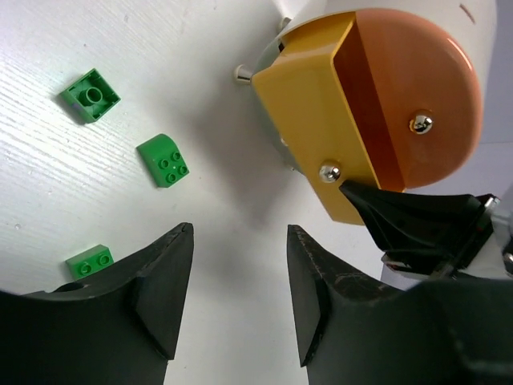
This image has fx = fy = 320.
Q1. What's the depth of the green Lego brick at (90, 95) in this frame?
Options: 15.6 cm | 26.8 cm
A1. 26.8 cm

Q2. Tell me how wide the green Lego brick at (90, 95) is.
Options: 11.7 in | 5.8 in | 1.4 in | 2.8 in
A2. 1.4 in

